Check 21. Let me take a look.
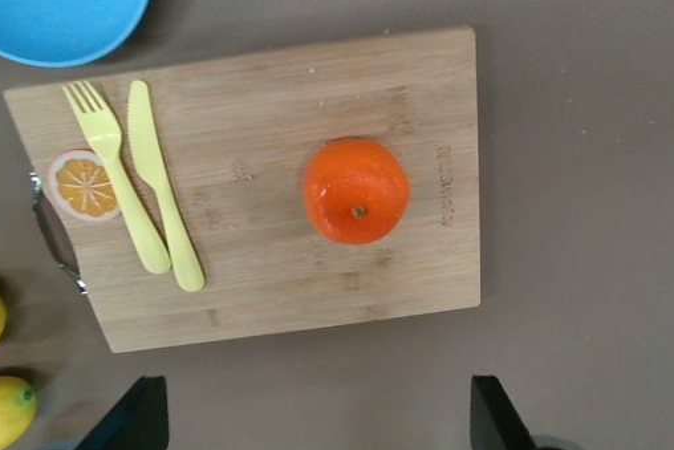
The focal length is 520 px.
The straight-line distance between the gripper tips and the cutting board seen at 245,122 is 24.5 cm.
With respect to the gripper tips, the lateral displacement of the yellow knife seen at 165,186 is 13.1 cm left.
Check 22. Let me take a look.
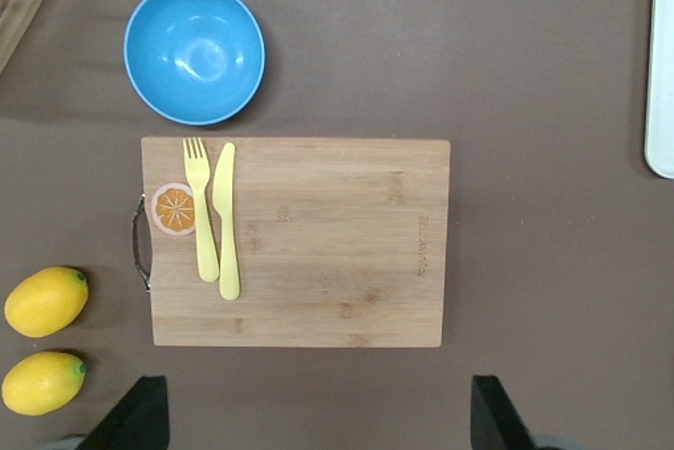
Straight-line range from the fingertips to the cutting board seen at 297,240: 40.4 cm.
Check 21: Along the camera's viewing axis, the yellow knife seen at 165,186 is 38.5 cm out.
